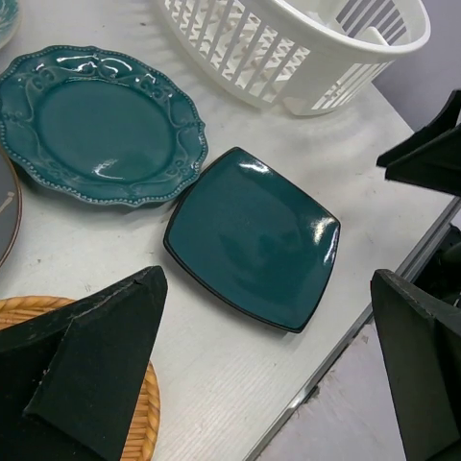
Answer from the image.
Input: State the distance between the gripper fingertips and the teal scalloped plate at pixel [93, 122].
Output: 339 millimeters
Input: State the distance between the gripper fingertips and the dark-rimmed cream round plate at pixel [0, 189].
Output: 286 millimeters
